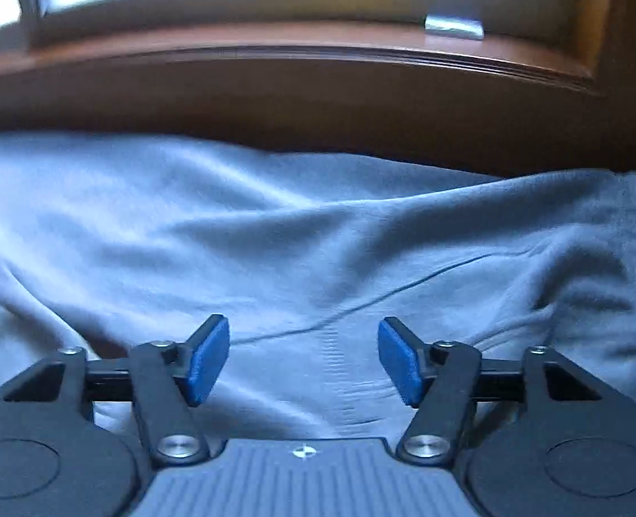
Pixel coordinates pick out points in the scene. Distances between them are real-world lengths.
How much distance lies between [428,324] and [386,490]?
8.15 inches

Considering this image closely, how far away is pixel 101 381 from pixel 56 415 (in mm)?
23

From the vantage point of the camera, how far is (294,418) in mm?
208

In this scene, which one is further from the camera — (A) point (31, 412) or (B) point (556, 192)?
(B) point (556, 192)

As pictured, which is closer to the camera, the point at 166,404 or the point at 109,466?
the point at 109,466

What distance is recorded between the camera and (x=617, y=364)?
7.97 inches

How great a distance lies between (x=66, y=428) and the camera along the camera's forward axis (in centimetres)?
5.6

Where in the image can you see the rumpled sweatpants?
(255, 236)

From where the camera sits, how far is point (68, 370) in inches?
3.01

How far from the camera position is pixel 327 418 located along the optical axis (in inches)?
8.20

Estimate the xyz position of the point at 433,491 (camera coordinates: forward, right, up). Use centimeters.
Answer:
(4.9, 1.5, -3.1)

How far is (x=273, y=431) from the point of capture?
0.20 meters

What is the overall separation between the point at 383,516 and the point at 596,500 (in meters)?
0.03

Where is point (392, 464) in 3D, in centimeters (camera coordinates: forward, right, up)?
(5.4, 1.1, -3.0)

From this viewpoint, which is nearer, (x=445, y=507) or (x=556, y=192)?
(x=445, y=507)

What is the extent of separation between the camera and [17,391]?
6.7 cm

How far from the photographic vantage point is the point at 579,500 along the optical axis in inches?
1.64

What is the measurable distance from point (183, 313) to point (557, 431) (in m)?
0.25
